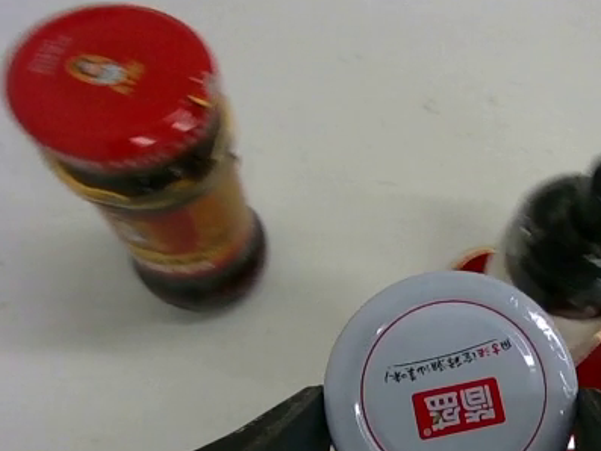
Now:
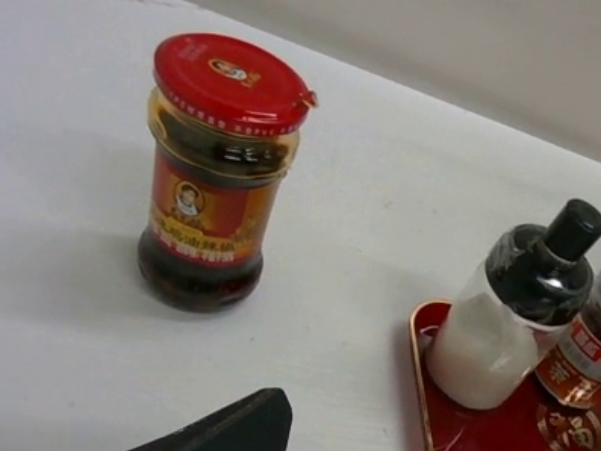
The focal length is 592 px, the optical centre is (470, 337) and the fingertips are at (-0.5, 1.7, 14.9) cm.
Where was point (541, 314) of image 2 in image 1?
[571, 313]
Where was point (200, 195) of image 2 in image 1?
[137, 226]
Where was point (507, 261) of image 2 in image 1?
[522, 248]
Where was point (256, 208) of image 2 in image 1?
[208, 216]
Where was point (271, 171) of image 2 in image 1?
[201, 178]
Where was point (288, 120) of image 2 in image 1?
[182, 131]
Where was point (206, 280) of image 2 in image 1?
[198, 287]
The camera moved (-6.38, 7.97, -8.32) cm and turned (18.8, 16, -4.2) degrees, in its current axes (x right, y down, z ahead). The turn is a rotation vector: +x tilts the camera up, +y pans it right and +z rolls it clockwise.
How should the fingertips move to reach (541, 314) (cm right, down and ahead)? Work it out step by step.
Same point in image 1: (571, 313)
Lens distortion: small
Corrected for the turn = (571, 313) rotated by (-18.8, -16, 4.2) degrees = (398, 514)
Disparity in y = 514 - 314 = 200 px
Pixels from centre = 514 - 337 = 177 px
Depth = (focal length · move down - pixels from centre · move ahead) / disparity = (592 · 7.97 - 177 · (-8.32)) / 200 = (4718.24 - (-1472.64)) / 200 = 6190.88 / 200 = 31.0 cm
Right of the camera = (x - centre x) · depth / focal length = (541 - 470) · 31.0 / 592 = 3.7 cm
Down from the camera = (y - centre y) · depth / focal length = (314 - 337) · 31.0 / 592 = -1.2 cm
Offset = (right, down, depth) - fingertips = (3.7, -1.2, 31.0) - (-0.5, 1.7, 14.9) = (4.2, -2.9, 16.1) cm
If I closed now, would that point be between the fingertips? no
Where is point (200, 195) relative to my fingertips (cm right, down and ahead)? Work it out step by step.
Same point in image 1: (137, 226)
Lens distortion: small
Corrected for the turn = (137, 226) rotated by (-18.8, -16, 4.2) degrees = (-116, 384)
Disparity in x = -116 - 200 = -316 px
Pixels from centre = -116 - 470 = -586 px
Depth = (focal length · move right - pixels from centre · move ahead) / disparity = (592 · (-6.38) - (-586) · (-8.32)) / (-316) = (-3776.96 - 4875.52) / (-316) = -8652.48 / (-316) = 27.4 cm
Right of the camera = (x - centre x) · depth / focal length = (200 - 470) · 27.4 / 592 = -12.5 cm
Down from the camera = (y - centre y) · depth / focal length = (195 - 337) · 27.4 / 592 = -6.6 cm
Offset = (right, down, depth) - fingertips = (-12.5, -6.6, 27.4) - (-0.5, 1.7, 14.9) = (-12.0, -8.3, 12.5) cm
If I closed now, would that point be between the fingertips? no
